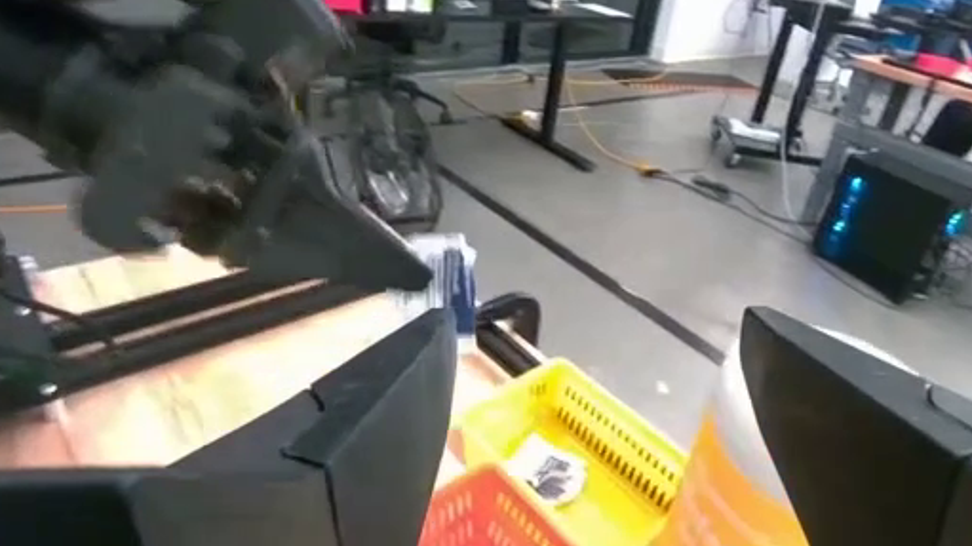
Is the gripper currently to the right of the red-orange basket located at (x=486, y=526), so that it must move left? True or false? true
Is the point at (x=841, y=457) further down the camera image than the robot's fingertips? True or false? true
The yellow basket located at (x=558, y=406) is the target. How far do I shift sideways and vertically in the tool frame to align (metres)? left: 0.005 m; down: 0.265 m
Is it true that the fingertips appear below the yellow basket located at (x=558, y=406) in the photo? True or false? false
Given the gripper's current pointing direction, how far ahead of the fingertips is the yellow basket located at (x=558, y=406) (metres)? 0.329 m
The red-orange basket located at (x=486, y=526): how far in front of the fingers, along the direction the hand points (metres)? 0.216 m
